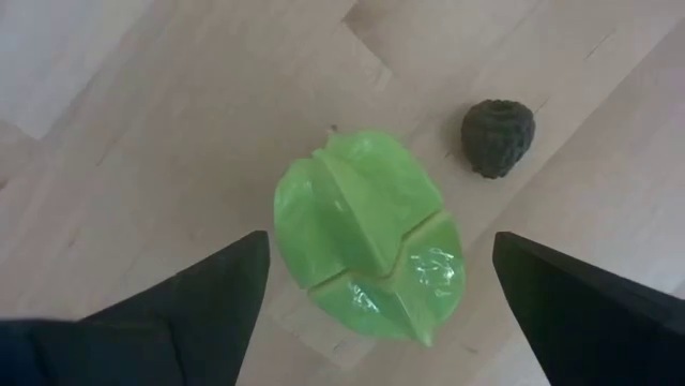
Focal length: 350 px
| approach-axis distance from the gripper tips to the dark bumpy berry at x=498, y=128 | 0.021 m |
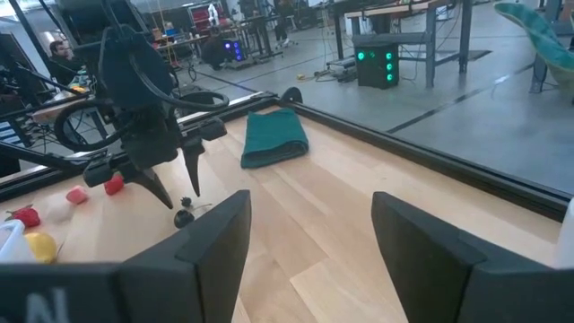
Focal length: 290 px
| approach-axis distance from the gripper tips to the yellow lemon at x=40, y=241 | 0.212 m |
